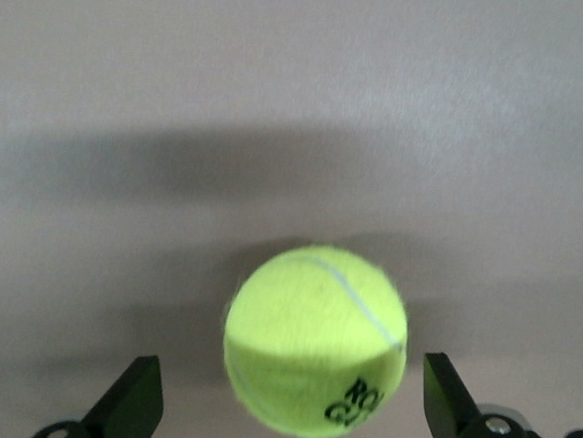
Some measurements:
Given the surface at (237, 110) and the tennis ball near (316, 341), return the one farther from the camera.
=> The surface at (237, 110)
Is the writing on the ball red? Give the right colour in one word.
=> Black
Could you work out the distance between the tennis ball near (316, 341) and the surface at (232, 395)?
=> About 0.08 m
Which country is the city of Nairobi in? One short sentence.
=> Nairobi is in Kenya.
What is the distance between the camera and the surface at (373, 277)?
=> About 0.17 m
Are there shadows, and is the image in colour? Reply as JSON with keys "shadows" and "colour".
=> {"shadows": true, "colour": true}
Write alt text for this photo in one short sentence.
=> A yellow-green tennis ball sits between two black gripper fingers on a plain greyish surface.
